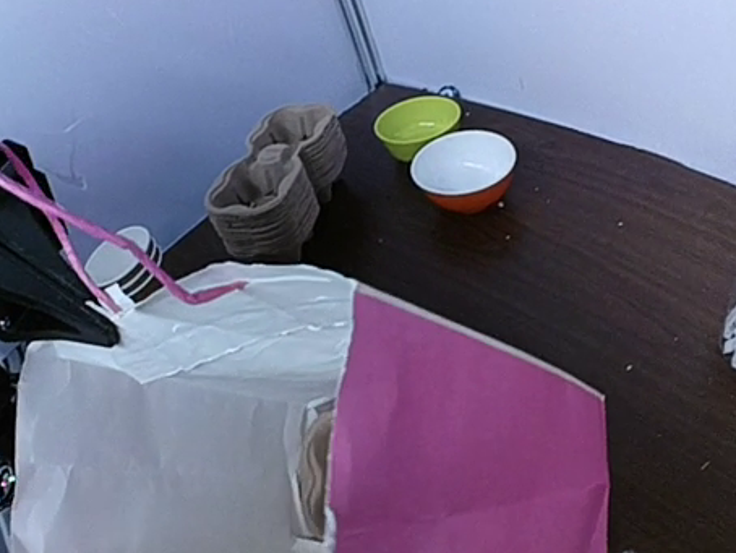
The range from the camera to the spot at column 104, row 119 is 0.68 m.
The spot at column 425, row 304 lies at roughly 0.54 m from the camera.
Along the camera's viewing axis, the spot at column 626, row 527 is 0.34 m out.
The spot at column 717, row 242 sits 0.48 m from the camera.
The nearer to the camera, of the spot at column 282, row 190 and the spot at column 161, row 522, is the spot at column 161, row 522.
From where the picture was taken, the spot at column 2, row 146 is about 0.21 m away.
The estimated distance from the spot at column 2, row 146 to the spot at column 626, row 527 is 0.45 m.
